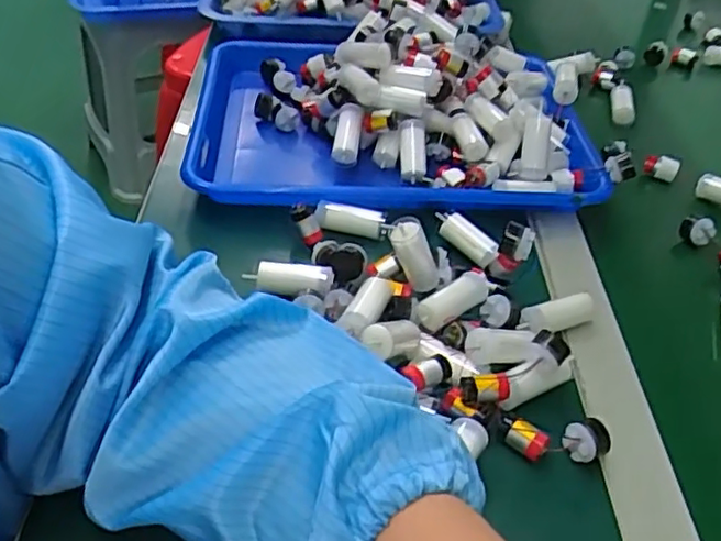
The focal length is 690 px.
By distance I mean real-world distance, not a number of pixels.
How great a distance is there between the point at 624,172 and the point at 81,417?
433 mm

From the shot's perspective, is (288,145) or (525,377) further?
(288,145)

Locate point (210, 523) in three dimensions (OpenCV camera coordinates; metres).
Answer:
(-0.057, 0.096, 0.264)

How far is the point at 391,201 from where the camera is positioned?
1.721ft

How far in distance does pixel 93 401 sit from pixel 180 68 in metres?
1.199

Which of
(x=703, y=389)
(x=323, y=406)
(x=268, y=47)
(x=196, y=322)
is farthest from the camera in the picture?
(x=703, y=389)

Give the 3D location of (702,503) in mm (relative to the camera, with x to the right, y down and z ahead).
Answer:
(578, 393, 1156)

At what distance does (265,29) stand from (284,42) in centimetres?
4.6

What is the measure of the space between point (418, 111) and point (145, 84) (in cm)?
160.1

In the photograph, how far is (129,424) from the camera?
0.938ft

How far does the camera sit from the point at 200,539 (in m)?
0.282

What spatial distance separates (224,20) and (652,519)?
2.042 ft

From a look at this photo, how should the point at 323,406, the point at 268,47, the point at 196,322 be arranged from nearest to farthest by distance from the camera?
the point at 323,406 < the point at 196,322 < the point at 268,47

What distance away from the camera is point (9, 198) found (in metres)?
0.257

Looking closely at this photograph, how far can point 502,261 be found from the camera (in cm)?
44.6

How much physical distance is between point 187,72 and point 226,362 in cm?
117.8

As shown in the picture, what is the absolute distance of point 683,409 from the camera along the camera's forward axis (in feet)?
3.692

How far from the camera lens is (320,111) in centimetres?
58.5

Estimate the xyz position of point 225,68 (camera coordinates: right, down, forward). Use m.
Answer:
(-0.134, -0.202, 0.698)

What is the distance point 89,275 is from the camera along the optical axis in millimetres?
269

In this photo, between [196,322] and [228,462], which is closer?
[228,462]

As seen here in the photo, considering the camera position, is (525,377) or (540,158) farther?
(540,158)

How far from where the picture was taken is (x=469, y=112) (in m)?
0.576
